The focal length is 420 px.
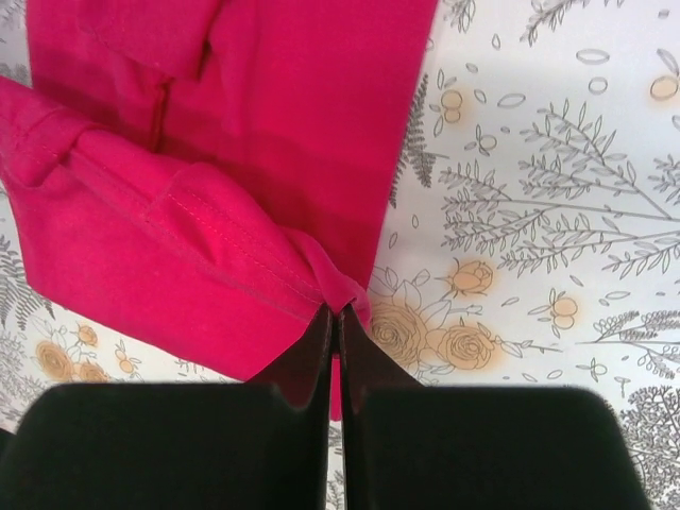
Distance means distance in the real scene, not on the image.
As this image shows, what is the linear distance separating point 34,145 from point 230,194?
100 mm

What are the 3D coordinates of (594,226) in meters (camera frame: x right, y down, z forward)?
(0.110, -0.014, 0.180)

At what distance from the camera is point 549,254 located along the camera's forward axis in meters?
0.190

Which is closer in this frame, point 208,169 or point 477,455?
point 477,455

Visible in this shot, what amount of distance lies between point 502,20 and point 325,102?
0.081 metres

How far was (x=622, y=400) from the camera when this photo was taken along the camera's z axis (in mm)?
201

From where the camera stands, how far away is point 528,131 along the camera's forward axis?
0.176m

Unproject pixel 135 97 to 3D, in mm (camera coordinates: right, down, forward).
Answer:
(-107, -85, 215)

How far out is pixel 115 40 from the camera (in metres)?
0.187

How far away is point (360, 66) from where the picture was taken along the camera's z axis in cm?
18.6

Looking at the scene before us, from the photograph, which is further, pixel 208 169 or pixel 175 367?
pixel 175 367

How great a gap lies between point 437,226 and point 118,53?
0.181 m

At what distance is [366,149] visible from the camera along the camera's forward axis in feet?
0.649

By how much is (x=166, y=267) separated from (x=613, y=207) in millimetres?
232

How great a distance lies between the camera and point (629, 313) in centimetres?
18.7

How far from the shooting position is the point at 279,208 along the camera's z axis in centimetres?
21.8

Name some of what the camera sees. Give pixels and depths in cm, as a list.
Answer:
- hem (338, 285): 16.1 cm

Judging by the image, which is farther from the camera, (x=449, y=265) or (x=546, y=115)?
(x=449, y=265)
